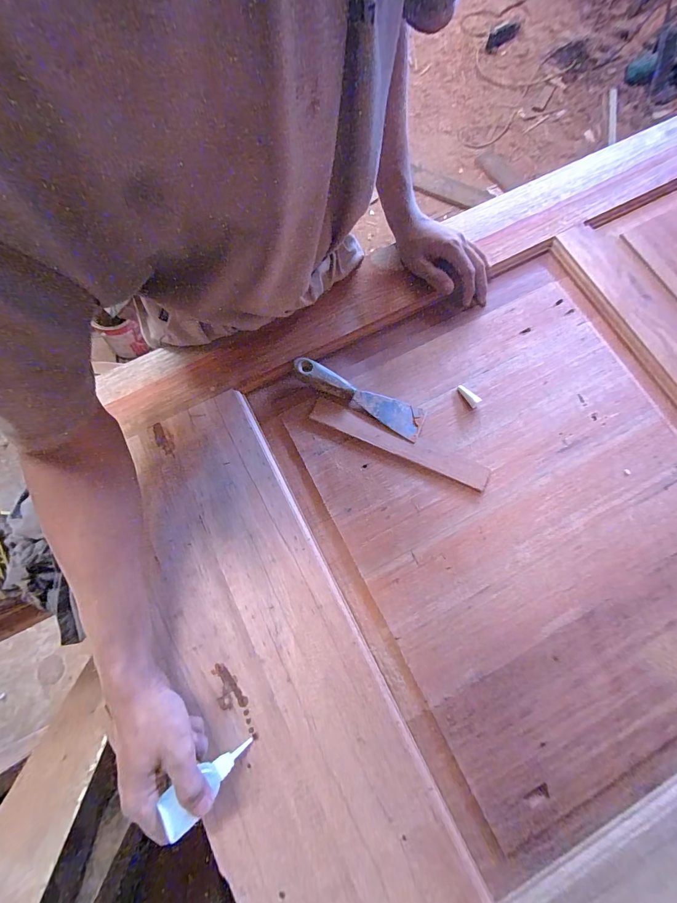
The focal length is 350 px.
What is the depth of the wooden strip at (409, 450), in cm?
43.7
